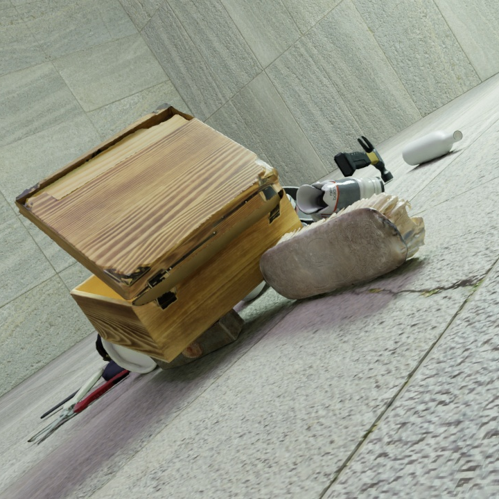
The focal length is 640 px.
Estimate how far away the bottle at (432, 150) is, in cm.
132.2
